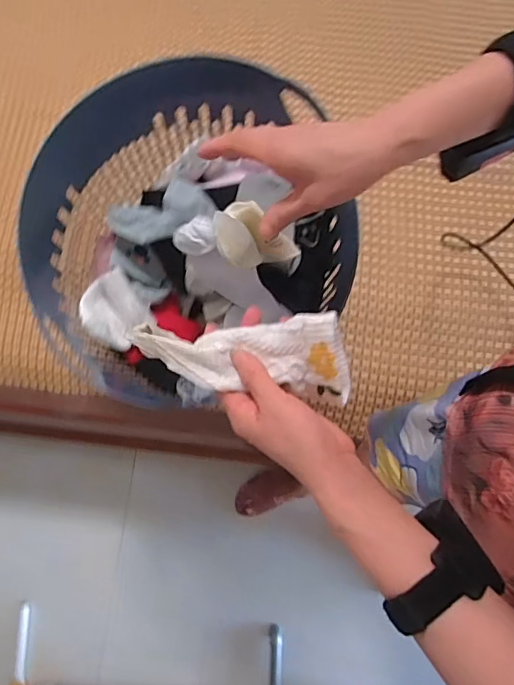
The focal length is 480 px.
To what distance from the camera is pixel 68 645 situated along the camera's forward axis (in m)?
1.068

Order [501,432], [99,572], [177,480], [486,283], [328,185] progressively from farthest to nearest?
[177,480] → [99,572] → [486,283] → [501,432] → [328,185]

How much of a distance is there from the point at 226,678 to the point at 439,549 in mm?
1060

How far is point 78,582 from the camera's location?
1137 millimetres

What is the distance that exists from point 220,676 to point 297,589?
27.5 centimetres

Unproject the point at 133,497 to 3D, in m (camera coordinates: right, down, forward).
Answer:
(-0.334, 0.418, 1.254)

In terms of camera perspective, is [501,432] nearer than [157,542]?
Yes

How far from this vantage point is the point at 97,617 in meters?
1.106

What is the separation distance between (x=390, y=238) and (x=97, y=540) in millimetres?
998

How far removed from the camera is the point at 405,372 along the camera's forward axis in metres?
0.784

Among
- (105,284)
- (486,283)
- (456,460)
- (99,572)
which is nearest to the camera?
(456,460)

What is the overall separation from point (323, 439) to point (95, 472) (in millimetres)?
1079

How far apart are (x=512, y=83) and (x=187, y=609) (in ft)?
4.016

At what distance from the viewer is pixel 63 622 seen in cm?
108.9

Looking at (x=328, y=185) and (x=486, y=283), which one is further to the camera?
(x=486, y=283)

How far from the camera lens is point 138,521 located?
1.233 m

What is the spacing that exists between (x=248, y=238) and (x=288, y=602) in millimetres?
1044

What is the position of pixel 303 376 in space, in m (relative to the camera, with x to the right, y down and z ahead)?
(0.035, 0.027, 0.371)

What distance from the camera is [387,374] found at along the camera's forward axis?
784 millimetres

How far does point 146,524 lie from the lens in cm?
123.4

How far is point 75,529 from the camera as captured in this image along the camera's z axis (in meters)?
1.193

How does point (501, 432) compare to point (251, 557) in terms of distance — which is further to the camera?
point (251, 557)

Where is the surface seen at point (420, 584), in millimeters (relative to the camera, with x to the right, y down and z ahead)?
(99, 148, 288)
